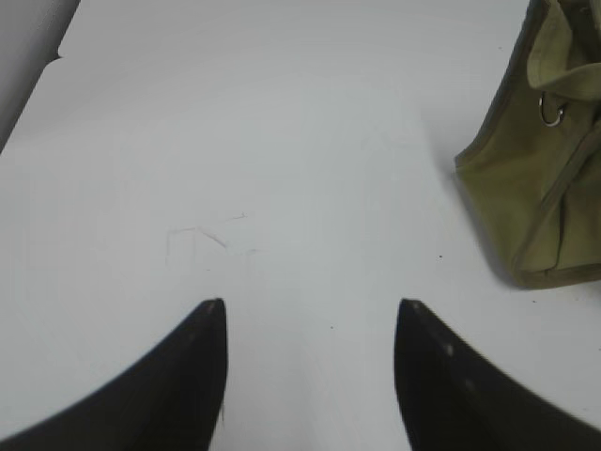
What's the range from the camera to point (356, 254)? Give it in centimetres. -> 38.5 centimetres
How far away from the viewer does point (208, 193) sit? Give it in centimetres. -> 43.6 centimetres
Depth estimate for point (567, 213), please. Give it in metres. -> 0.311 metres
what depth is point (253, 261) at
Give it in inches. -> 15.0 inches
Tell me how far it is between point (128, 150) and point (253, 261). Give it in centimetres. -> 19.9 centimetres
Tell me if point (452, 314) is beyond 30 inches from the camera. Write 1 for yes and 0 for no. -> 0
